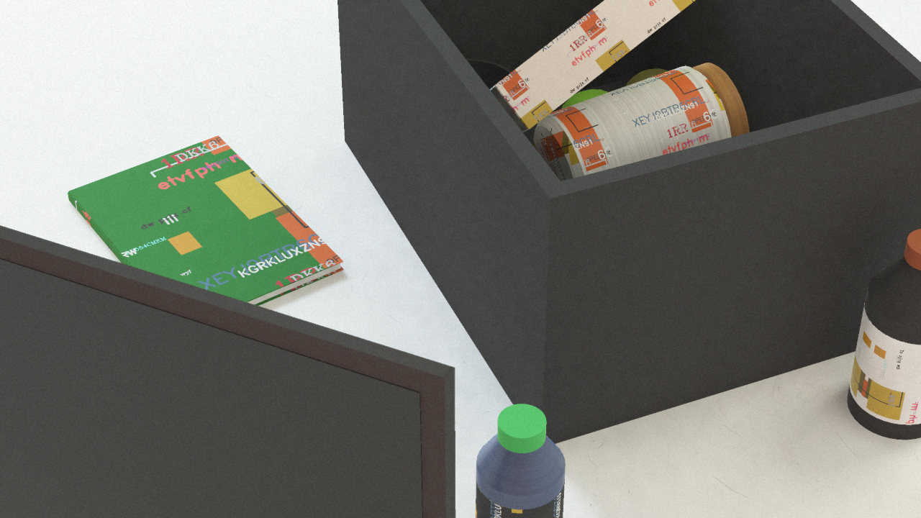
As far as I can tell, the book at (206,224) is 4.7ft from the camera.
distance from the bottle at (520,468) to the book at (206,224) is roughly 1.4ft
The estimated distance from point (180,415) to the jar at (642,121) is 2.2ft.
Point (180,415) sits 2.2ft from the camera.
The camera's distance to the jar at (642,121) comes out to 4.1ft.
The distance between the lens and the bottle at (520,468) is 3.6ft.
